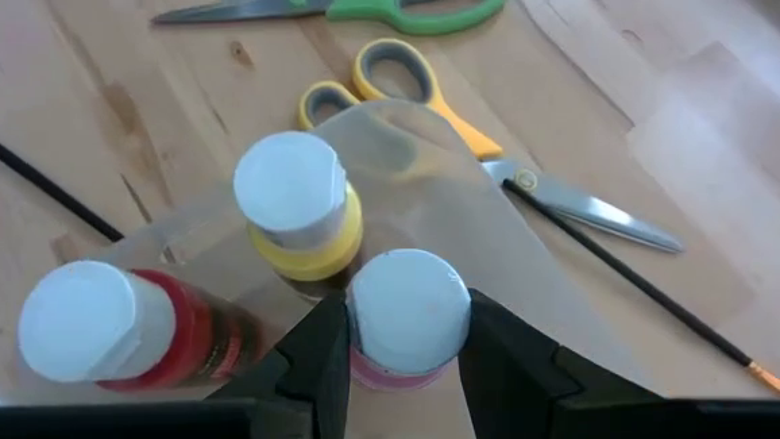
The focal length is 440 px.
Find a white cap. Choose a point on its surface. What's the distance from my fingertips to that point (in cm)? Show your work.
Where the fingertips would meet: pixel (413, 314), depth ~ 10.9 cm
White cap: pixel (97, 315), depth ~ 9.8 cm
Forward = object depth - fingertip depth = 9.8 - 10.9 = -1.1 cm
Right of the fingertips ~ -7.2 cm
Down from the fingertips ~ -0.1 cm
Total distance = sqrt(forward**2 + right**2 + down**2) = sqrt((-1.1)**2 + (-7.2)**2 + (-0.1)**2) = 7.3 cm
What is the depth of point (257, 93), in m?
0.23
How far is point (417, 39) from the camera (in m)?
0.24
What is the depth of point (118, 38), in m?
0.24
